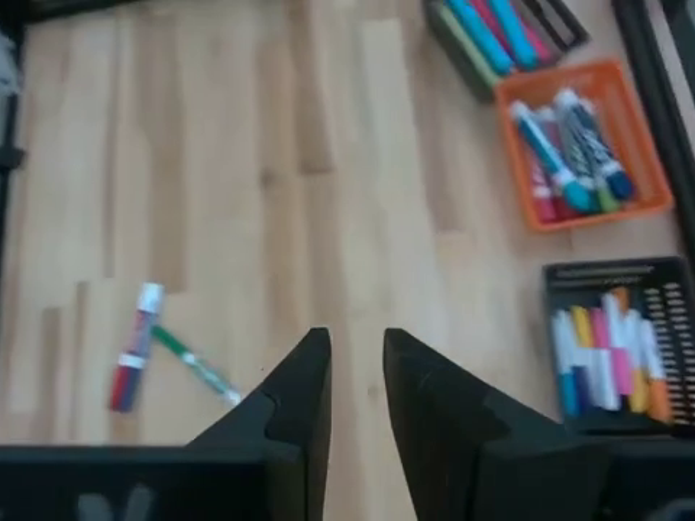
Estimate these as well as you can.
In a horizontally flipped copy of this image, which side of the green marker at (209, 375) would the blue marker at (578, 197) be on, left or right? left
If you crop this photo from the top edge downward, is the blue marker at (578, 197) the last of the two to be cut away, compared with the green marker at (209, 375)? no
